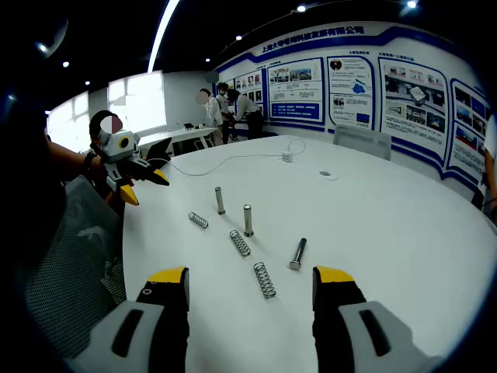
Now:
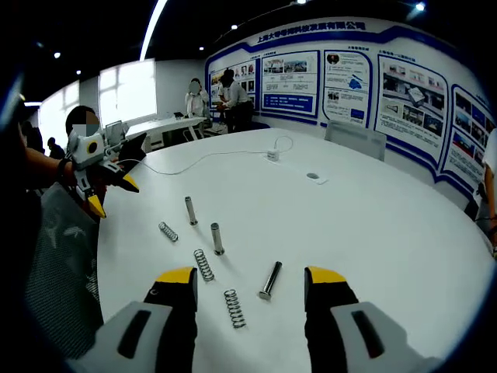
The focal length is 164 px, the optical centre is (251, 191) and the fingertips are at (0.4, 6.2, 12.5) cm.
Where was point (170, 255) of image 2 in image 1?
[201, 240]
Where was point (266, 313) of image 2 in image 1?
[296, 283]
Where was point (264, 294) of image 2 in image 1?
[295, 264]
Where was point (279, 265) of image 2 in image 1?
[305, 241]
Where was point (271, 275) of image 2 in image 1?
[299, 248]
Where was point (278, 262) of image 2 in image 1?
[303, 238]
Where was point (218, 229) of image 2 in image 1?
[250, 210]
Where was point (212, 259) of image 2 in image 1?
[245, 239]
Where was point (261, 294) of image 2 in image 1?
[292, 263]
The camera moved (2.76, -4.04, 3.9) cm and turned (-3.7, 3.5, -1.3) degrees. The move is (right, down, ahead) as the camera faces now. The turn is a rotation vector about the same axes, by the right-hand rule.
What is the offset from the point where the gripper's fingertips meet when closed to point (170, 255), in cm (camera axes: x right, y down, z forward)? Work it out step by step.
Match in image 1: (201, 240)
Lens distortion: too large to triangulate
Depth by eye ≈ 23.0 cm
Right of the camera ≈ -13.2 cm
Down from the camera ≈ 10.3 cm
From the fingertips = (right, down, depth) - fingertips = (-13.2, 10.3, 23.0) - (0.4, 6.2, 12.5) = (-13.6, 4.1, 10.5) cm
Between the fingers? no
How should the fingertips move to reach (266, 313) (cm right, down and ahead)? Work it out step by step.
Match in image 1: (296, 283)
Lens distortion: too large to triangulate
Depth by eye ≈ 16.0 cm
Right of the camera ≈ 1.9 cm
Down from the camera ≈ 14.9 cm
From the fingertips = (right, down, depth) - fingertips = (1.9, 14.9, 16.0) - (0.4, 6.2, 12.5) = (1.5, 8.7, 3.5) cm
Between the fingers? no
